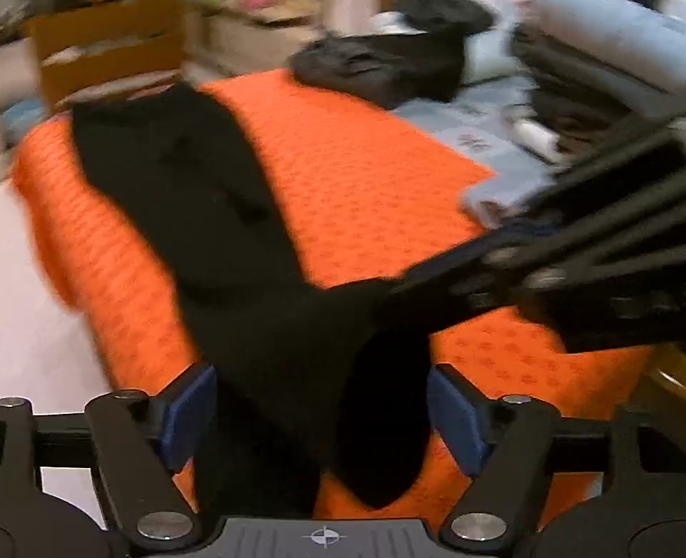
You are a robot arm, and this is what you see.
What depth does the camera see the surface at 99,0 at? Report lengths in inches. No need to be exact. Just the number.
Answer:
177
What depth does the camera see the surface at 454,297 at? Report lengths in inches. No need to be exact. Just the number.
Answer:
6
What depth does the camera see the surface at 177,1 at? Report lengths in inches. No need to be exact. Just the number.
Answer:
48
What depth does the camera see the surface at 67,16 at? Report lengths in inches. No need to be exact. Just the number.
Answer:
42
